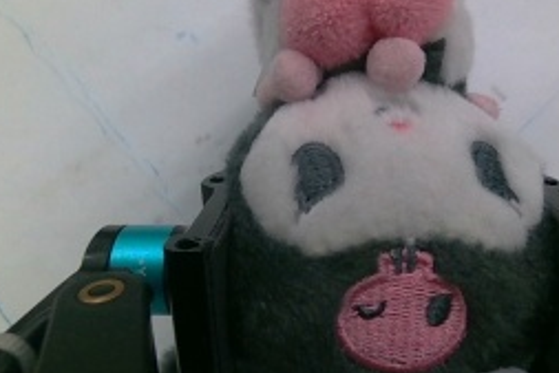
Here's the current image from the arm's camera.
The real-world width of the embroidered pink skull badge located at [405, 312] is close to 1.4 cm.
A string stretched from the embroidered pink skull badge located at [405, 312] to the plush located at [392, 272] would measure 0.5 cm.
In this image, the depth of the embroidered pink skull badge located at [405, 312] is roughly 5.9 cm.
